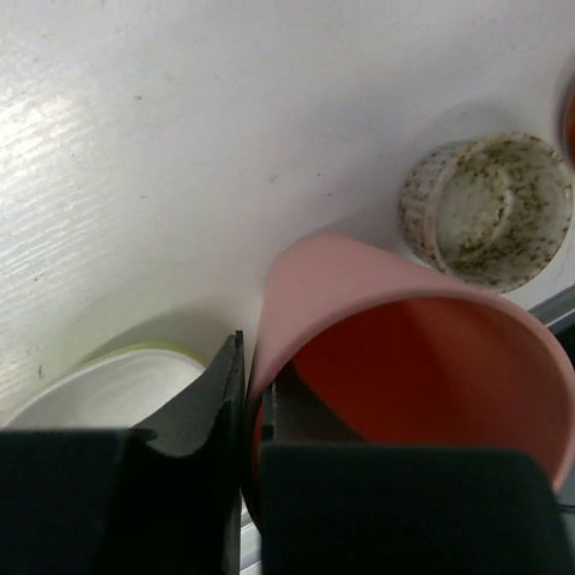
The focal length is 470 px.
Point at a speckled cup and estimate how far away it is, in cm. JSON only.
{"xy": [485, 206], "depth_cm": 24.1}
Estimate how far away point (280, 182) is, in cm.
22.4
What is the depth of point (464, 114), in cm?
23.1
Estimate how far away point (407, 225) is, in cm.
22.9
